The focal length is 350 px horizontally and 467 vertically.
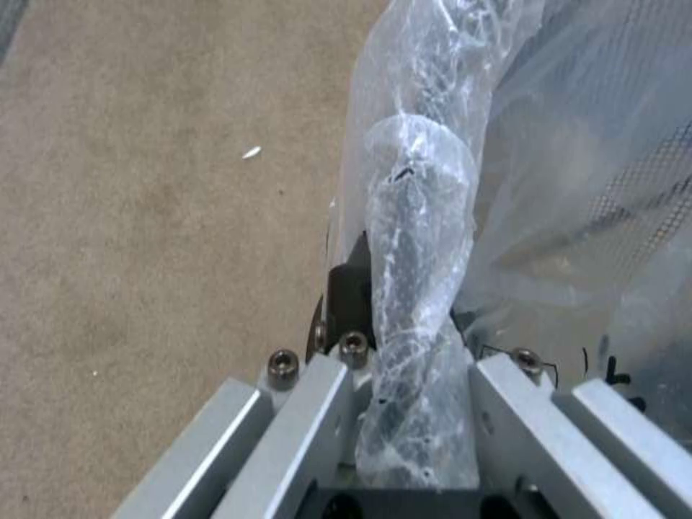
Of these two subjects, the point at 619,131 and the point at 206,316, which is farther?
the point at 206,316

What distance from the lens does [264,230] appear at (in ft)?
1.547

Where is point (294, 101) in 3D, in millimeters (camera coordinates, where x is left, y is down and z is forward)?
(81, -184, 536)

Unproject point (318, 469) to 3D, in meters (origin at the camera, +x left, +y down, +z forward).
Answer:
(0.006, 0.034, 0.075)

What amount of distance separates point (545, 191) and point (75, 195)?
0.565m

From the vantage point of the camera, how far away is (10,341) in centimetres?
41.2

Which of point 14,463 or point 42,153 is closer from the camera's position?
point 14,463

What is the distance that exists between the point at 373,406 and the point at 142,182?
49.6 centimetres

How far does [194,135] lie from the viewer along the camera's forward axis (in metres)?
0.505

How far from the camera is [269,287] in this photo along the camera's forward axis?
450 millimetres

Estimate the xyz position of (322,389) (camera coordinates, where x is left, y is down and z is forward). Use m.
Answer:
(0.006, 0.023, 0.081)

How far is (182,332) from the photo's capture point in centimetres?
42.3

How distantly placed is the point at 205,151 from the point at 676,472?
52.9cm

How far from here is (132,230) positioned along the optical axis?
1.501 feet

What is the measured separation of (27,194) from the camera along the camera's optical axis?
0.474 m

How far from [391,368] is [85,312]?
47.6cm

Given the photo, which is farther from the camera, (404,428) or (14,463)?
(14,463)

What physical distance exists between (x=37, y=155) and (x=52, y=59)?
0.142 meters

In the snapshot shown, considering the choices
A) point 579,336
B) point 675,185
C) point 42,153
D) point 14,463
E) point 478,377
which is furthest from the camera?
point 42,153

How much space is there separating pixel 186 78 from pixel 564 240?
544 millimetres

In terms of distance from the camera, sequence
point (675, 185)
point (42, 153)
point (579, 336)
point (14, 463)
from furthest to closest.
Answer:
point (42, 153) → point (14, 463) → point (579, 336) → point (675, 185)

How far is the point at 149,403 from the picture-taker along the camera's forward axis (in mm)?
398

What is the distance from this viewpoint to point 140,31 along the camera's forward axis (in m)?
0.567
